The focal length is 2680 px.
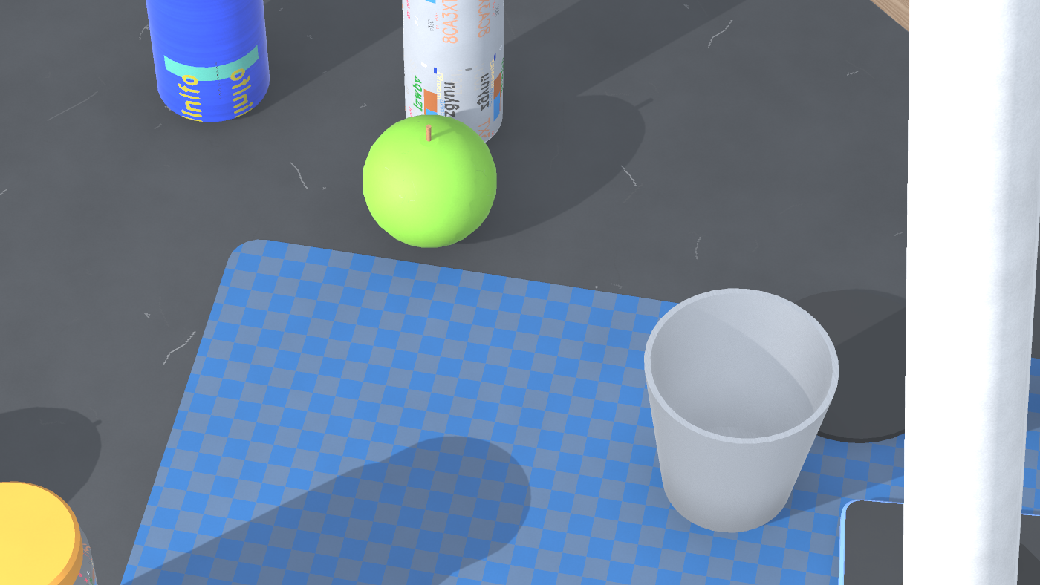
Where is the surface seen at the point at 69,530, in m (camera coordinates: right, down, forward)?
(-0.192, 0.101, 1.144)

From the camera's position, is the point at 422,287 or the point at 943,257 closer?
the point at 943,257

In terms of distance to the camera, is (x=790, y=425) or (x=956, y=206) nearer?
(x=956, y=206)

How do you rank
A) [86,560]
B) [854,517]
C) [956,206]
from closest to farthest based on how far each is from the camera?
[956,206]
[86,560]
[854,517]

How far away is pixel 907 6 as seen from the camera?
2.749 meters

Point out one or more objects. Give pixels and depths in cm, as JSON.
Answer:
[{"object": "cup", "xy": [736, 392], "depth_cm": 132.1}]

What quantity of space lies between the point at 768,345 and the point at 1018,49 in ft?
1.536

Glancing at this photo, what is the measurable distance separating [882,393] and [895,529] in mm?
85

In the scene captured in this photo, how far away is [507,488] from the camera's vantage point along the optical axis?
1318mm

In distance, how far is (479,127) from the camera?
144.2 cm

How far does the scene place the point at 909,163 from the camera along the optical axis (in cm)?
90.2

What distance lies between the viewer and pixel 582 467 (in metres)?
1.326

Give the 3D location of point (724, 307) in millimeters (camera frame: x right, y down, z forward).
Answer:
(98, 7, 1282)

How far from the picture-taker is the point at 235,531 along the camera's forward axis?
130.0 centimetres

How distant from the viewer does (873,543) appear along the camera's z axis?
129.1 centimetres

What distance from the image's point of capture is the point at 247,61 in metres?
1.436

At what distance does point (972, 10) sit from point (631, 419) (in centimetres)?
54.7

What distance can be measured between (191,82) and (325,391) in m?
0.198
